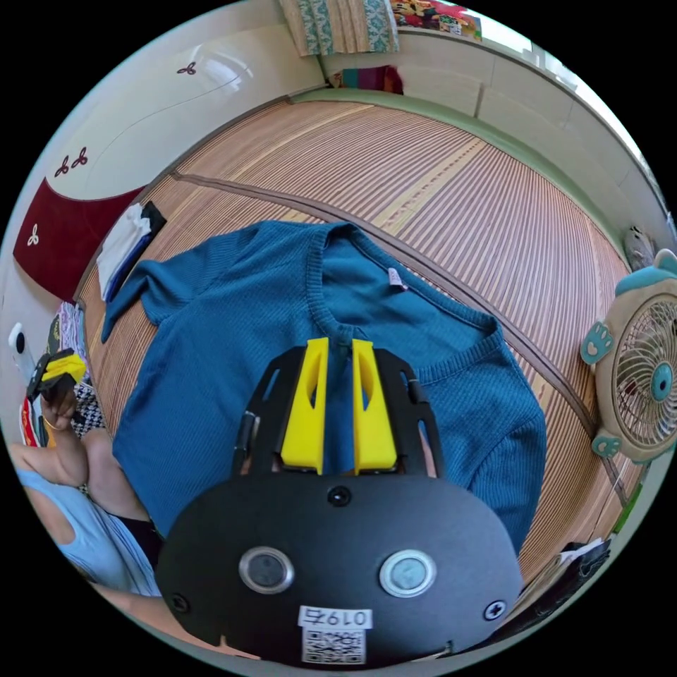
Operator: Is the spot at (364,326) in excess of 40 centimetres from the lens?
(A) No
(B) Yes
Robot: A
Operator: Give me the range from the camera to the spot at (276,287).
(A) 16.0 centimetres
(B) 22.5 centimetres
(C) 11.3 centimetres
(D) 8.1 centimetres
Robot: B
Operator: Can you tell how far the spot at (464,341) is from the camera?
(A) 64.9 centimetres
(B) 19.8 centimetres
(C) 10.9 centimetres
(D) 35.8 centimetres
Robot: B
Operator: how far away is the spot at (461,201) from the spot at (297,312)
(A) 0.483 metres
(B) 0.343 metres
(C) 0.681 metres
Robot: B
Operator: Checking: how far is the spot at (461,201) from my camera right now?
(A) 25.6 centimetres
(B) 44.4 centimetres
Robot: A
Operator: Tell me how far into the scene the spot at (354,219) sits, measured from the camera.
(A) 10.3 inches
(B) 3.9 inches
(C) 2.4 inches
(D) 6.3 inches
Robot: A
